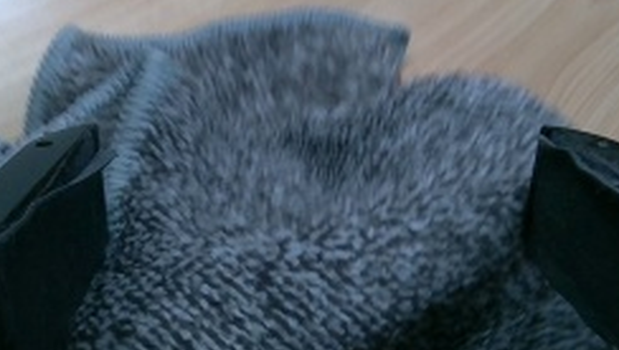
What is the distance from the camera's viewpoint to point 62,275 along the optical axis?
7.8 cm

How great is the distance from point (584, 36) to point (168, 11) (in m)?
0.154

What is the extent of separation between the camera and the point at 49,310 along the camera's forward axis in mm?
75

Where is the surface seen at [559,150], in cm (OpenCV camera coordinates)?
(3.9, -0.4, 9.0)

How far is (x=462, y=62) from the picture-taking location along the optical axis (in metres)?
0.193

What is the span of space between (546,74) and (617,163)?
0.403 ft

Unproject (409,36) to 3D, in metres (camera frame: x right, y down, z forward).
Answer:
(0.035, -0.049, 0.194)

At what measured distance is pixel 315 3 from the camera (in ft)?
0.645

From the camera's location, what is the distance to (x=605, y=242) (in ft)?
0.267

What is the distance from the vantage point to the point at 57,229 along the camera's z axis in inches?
2.99

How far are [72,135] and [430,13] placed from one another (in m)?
0.152

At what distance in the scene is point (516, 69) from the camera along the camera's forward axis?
0.642 feet

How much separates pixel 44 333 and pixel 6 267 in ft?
0.047

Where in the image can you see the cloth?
[320, 224]

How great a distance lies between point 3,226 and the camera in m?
0.065
